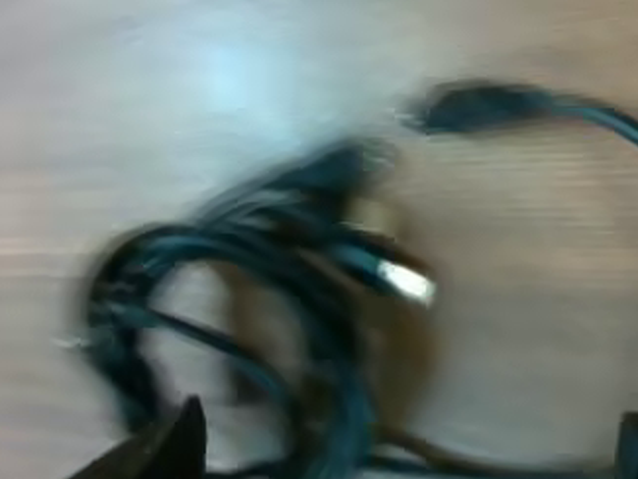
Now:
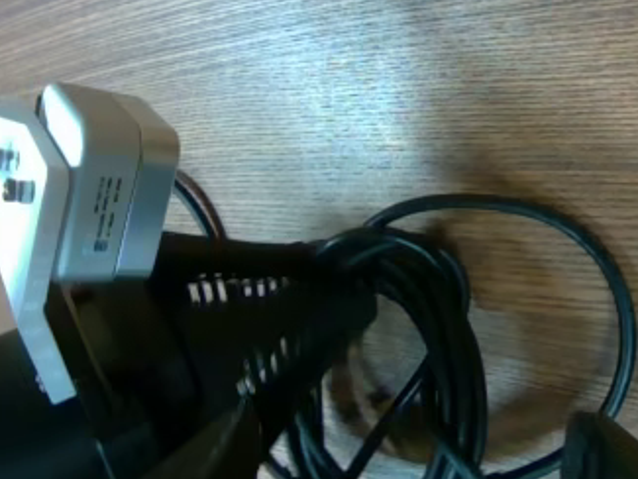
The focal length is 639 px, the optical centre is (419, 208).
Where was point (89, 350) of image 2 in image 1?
moved
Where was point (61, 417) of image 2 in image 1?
moved
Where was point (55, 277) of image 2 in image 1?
moved
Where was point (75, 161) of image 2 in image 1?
moved
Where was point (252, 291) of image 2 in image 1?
moved
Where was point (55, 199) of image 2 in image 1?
moved
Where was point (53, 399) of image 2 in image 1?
moved
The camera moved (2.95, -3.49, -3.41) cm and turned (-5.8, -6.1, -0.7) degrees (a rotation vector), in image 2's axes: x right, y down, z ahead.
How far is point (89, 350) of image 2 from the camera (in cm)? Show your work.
In image 1: it moved, so can't triangulate
Estimated depth ≈ 17.0 cm
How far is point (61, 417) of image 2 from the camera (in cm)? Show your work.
In image 1: it moved, so can't triangulate
Estimated depth ≈ 16.9 cm
